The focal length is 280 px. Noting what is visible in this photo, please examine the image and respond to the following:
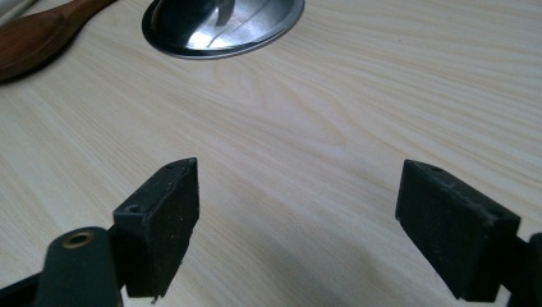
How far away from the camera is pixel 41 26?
23.8 centimetres

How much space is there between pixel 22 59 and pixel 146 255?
24.4 cm

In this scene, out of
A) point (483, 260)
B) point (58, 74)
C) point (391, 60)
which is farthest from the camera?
point (58, 74)

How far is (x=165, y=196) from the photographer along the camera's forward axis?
0.07 meters

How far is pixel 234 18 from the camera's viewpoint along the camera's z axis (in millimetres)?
231

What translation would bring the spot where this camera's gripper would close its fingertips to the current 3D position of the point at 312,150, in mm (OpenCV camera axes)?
(15, -8, 46)

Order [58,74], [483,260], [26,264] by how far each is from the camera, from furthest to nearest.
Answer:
[58,74] > [26,264] > [483,260]

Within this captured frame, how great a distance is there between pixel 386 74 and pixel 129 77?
0.19 metres

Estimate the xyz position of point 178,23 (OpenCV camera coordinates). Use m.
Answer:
(-0.079, -0.111, 0.237)

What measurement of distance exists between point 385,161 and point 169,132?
5.12 inches

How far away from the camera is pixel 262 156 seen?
0.521 feet

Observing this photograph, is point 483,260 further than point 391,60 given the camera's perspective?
No

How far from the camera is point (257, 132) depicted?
6.66 inches

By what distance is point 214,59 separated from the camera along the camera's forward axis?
213mm

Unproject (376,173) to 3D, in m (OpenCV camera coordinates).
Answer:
(0.056, 0.010, 0.146)

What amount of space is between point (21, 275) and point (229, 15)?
0.22m

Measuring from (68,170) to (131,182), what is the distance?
4.4 cm

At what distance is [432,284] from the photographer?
114 mm

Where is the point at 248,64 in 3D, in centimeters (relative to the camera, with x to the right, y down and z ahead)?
(-1.6, -6.6, 20.6)

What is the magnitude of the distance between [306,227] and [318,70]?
0.369ft

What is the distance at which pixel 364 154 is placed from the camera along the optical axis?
153 mm

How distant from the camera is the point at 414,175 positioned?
83 mm

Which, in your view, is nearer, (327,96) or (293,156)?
(293,156)

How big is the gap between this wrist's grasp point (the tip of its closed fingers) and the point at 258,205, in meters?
0.04

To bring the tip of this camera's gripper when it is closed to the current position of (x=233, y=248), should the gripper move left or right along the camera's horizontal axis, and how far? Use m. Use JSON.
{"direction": "left", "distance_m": 0.026}

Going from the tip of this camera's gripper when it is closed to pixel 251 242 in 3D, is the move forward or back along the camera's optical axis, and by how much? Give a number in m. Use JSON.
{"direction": "forward", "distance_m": 0.020}
